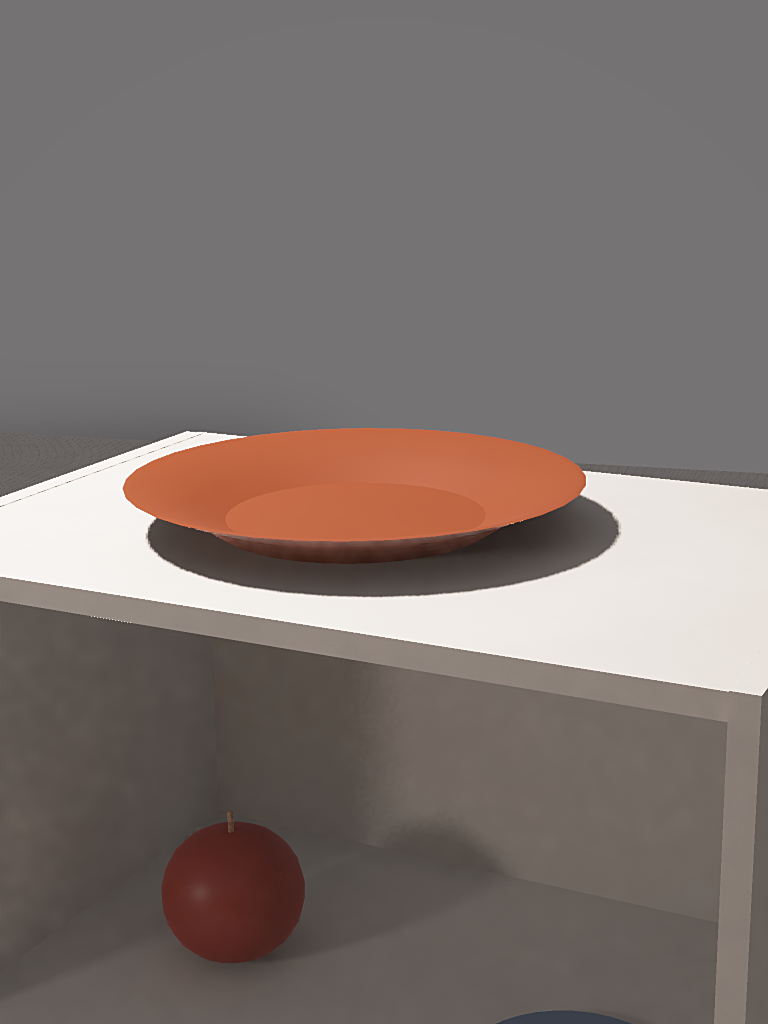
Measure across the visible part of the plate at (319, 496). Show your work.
True size ≈ 17.9 cm
Edges: (125, 496), (577, 496)
Apparent size = 577 - 125 = 452 px
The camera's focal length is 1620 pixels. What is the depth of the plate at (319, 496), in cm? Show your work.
Distance = focal length * true size / apparent size = 1620 * 17.9 / 452 = 64.2 cm
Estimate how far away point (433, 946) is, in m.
0.762
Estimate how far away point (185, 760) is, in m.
0.868
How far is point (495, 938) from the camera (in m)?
0.768
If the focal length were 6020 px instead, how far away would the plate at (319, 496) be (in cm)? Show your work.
Distance = focal length * true size / apparent size = 6020 * 17.9 / 452 = 238.4 cm
